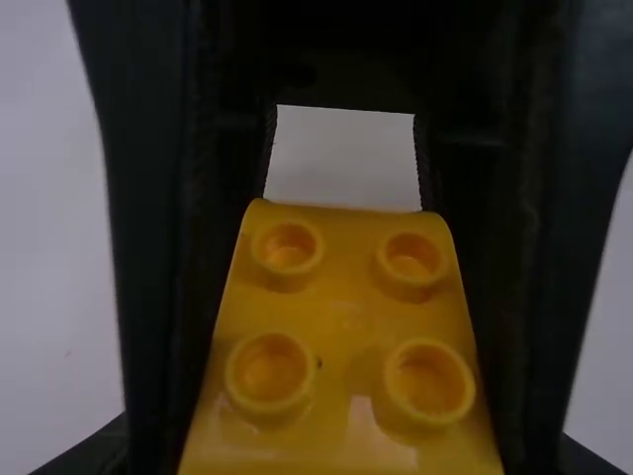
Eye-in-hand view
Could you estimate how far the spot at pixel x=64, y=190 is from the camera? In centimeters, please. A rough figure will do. Approx. 16 cm
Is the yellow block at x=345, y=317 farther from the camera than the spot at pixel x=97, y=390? No
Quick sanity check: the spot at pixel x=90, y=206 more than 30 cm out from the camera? No
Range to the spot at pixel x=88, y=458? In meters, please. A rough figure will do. Approx. 0.05 m
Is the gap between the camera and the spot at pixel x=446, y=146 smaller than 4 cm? No
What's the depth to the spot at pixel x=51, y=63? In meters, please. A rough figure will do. Approx. 0.23 m
